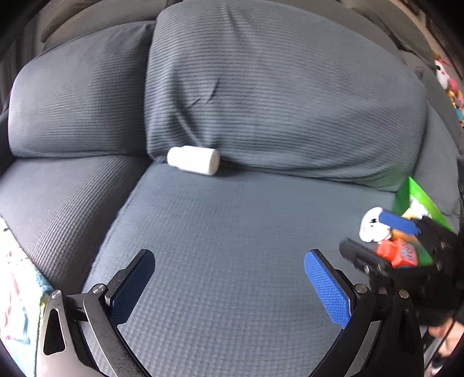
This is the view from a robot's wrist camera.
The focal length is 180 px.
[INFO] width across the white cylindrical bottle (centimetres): 4.2
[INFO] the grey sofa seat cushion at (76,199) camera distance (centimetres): 20.3
